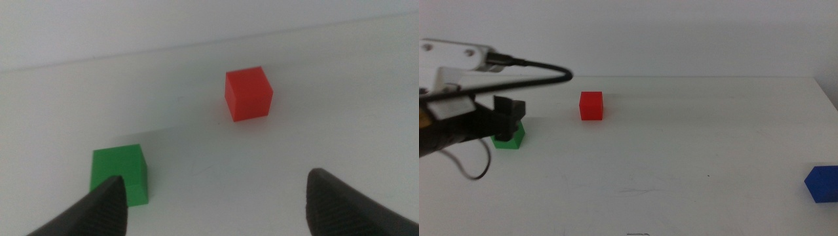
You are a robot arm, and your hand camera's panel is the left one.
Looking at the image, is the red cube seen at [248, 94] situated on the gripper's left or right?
right
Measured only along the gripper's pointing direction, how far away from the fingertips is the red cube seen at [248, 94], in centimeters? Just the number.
27.3
